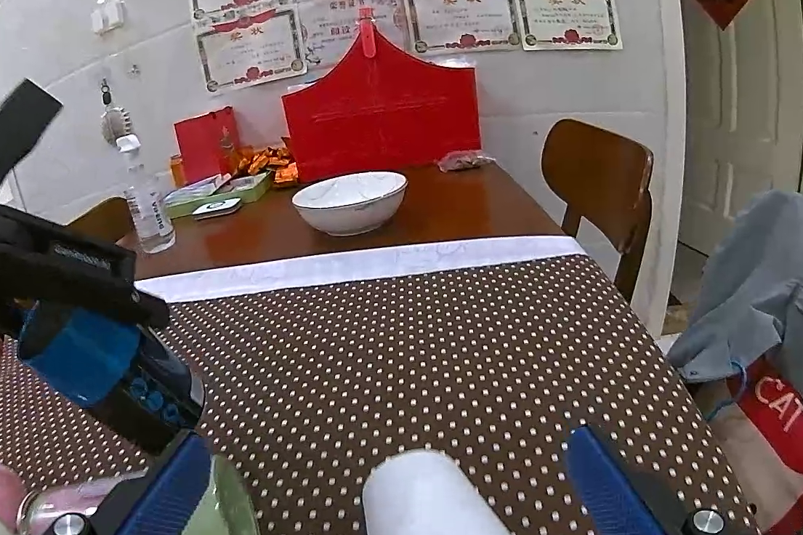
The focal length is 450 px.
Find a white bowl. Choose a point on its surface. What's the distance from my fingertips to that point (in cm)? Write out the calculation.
Where the fingertips would meet: pixel (392, 428), depth ≈ 12.9 cm
White bowl: pixel (343, 208), depth ≈ 57.0 cm
Forward = object depth − fingertip depth = 57.0 − 12.9 = 44.1 cm
Right of the fingertips ≈ -5.9 cm
Down from the fingertips ≈ -16.1 cm
Total distance = √(forward² + right² + down²) = √(44.1² + (-5.9)² + (-16.1)²) = 47.3 cm
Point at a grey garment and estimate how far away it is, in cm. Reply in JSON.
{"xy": [755, 306], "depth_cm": 36.6}
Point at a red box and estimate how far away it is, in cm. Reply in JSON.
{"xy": [206, 139], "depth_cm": 94.6}
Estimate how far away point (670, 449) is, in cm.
22.8
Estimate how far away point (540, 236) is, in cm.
51.8
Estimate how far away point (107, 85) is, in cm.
98.7
